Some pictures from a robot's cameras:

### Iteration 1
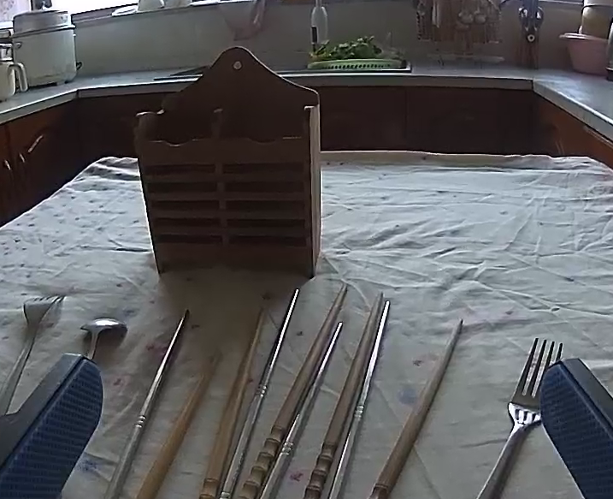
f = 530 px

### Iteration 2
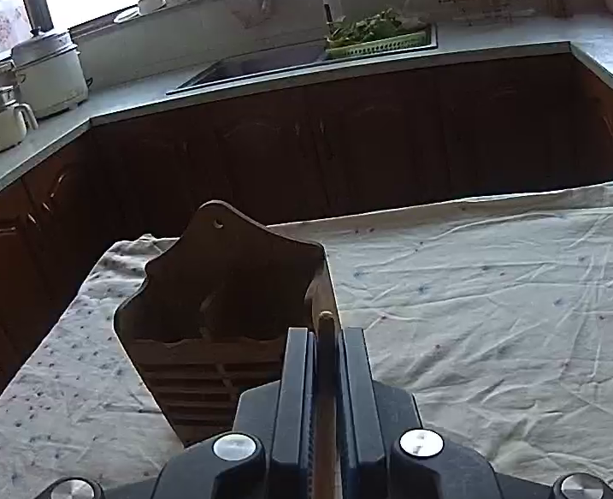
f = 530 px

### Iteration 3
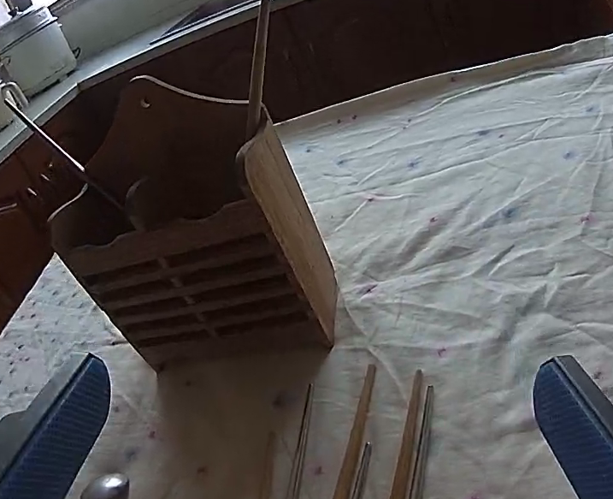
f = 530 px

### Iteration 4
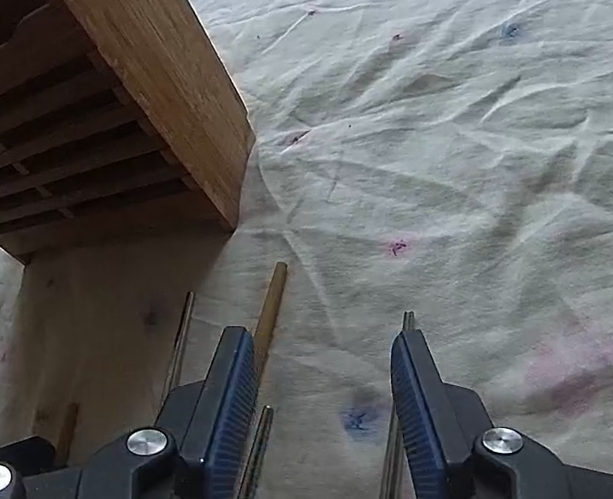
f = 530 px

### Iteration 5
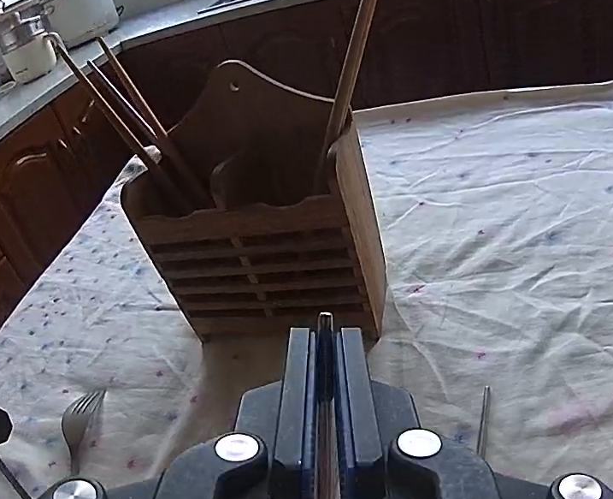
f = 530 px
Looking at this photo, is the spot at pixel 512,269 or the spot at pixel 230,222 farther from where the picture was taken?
The spot at pixel 512,269.
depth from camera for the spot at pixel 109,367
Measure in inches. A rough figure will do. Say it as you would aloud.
Sixteen inches.
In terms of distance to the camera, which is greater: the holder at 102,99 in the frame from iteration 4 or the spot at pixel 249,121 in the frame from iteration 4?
The spot at pixel 249,121 in the frame from iteration 4.
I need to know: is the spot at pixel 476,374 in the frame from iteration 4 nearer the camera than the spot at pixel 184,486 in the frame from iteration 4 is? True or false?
False.
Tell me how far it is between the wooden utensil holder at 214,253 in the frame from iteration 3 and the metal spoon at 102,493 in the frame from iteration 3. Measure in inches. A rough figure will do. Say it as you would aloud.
Seven inches.
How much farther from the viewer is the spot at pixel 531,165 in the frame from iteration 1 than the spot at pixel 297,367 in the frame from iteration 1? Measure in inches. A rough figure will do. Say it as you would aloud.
Fourteen inches.
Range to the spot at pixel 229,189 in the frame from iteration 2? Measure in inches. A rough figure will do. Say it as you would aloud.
Sixty-one inches.
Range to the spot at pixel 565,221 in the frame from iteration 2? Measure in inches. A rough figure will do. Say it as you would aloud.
Twenty-two inches.
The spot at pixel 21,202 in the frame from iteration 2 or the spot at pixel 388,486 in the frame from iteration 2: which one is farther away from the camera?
The spot at pixel 21,202 in the frame from iteration 2.
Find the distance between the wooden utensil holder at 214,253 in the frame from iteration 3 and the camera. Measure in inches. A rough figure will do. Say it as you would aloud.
Twelve inches.
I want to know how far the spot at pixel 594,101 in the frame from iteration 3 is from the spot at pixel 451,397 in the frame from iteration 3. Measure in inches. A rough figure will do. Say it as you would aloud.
Thirteen inches.
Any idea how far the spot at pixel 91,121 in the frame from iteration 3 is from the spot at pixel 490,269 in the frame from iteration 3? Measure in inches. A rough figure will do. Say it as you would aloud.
Fifty-eight inches.
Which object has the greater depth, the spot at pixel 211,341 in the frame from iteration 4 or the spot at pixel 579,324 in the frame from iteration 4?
The spot at pixel 211,341 in the frame from iteration 4.
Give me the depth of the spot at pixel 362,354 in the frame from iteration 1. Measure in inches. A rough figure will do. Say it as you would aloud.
Thirteen inches.
